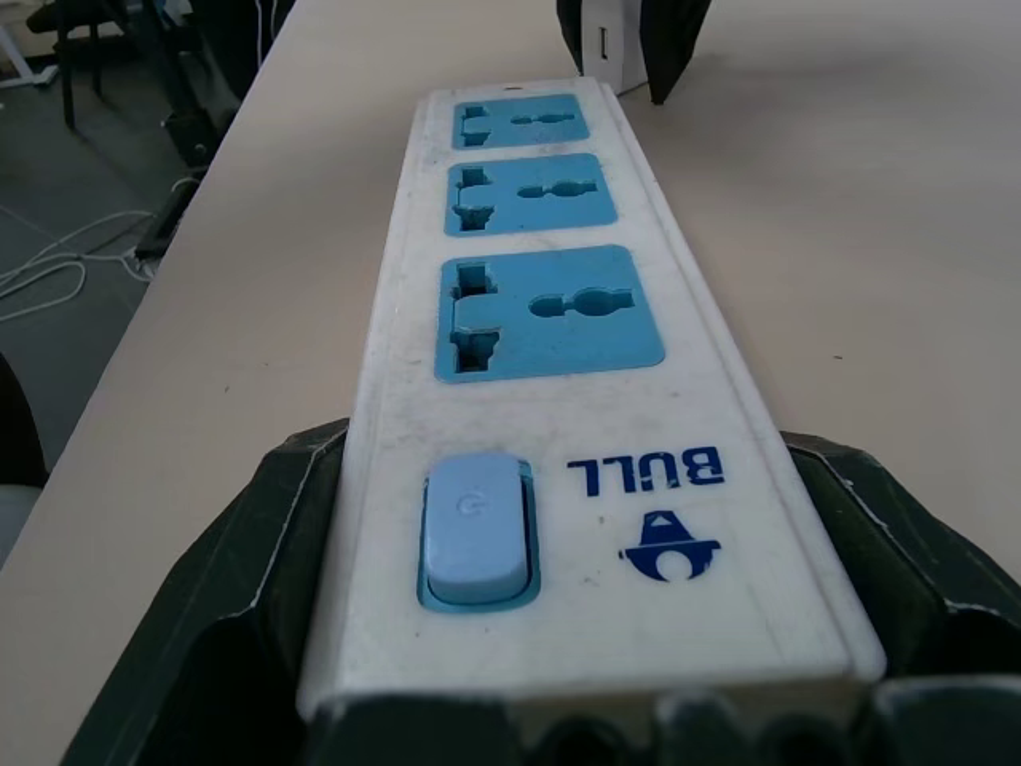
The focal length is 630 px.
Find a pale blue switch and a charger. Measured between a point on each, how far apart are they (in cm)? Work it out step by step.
Pale blue switch: at (473, 529), depth ≈ 6.4 cm
Charger: at (605, 34), depth ≈ 22.3 cm
Offset in the image plane ≈ 14.5 cm
Depth offset = 22.3 − 6.4 = 15.9 cm
Total distance = √(offset in the image plane² + depth offset²) = √(14.5² + 15.9²) = 21.5 cm
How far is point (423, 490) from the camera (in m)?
0.07
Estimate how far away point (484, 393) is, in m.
0.08
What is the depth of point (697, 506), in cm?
6.8
